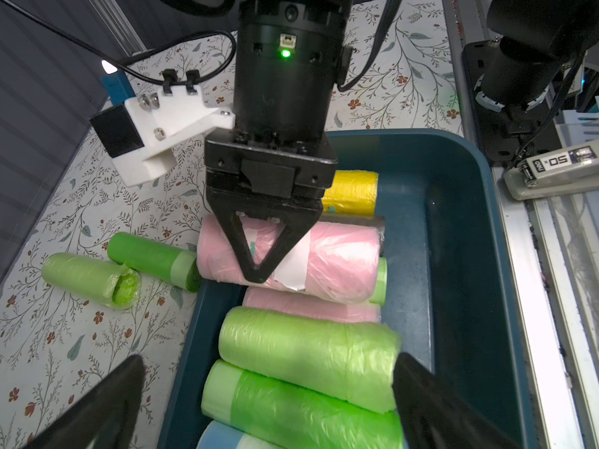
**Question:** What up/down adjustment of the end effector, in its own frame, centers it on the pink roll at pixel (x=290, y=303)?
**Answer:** 84 mm down

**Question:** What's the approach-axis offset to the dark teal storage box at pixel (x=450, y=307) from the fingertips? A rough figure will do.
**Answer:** 115 mm

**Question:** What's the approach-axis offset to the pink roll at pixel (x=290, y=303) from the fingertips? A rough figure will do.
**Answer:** 120 mm

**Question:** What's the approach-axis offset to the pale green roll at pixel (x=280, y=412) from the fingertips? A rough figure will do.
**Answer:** 42 mm

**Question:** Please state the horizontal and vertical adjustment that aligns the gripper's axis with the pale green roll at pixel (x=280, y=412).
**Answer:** 10 mm right / 108 mm down

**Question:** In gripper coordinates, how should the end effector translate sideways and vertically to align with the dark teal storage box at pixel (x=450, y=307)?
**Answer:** 172 mm right / 84 mm down

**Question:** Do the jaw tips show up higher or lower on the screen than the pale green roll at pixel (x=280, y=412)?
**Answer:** higher

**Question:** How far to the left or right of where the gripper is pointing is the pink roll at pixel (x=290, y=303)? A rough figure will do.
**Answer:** 23 mm right

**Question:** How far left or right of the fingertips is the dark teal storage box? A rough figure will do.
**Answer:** 172 mm right

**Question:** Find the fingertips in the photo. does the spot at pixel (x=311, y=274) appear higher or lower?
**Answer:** higher

